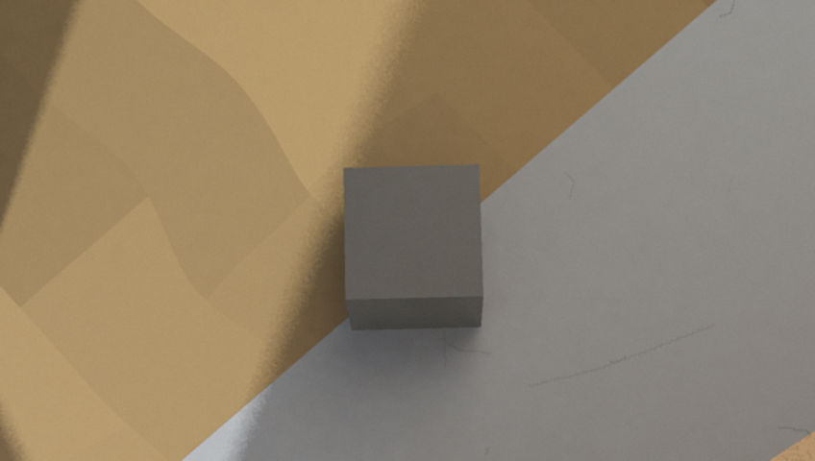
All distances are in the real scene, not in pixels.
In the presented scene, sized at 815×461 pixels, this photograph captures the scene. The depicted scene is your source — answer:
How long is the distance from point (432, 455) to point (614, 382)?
0.199ft

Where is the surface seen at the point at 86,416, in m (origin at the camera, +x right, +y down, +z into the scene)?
(-0.099, 0.057, 0.641)

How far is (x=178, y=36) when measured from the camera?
0.674m

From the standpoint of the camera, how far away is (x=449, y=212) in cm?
61.5

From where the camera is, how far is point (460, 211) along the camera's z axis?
2.017 feet

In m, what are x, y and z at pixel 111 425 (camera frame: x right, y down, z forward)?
(-0.091, 0.060, 0.640)

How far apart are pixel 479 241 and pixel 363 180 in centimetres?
3.9

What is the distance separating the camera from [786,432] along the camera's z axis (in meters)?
0.636

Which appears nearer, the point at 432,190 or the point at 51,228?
the point at 432,190

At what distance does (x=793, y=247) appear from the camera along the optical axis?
0.652 meters

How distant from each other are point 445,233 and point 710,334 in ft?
0.308

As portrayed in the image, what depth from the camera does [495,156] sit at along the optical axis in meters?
0.662

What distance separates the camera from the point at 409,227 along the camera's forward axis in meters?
0.614

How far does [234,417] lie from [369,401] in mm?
42

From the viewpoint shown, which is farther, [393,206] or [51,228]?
[51,228]

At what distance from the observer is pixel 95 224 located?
65.8cm

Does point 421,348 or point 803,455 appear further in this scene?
point 421,348
